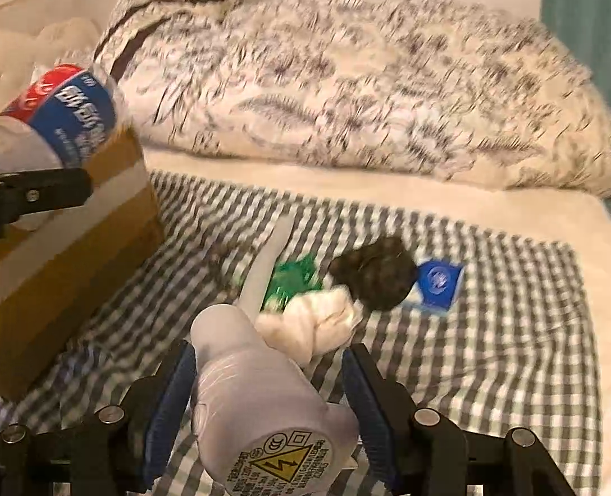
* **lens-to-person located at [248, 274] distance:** Not in view
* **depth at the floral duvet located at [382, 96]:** 46.8 centimeters
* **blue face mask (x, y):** Not in the image
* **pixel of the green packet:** [292, 275]
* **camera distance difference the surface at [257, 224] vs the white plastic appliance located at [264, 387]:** 32.9 centimeters
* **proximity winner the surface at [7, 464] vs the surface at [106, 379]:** The surface at [7, 464]
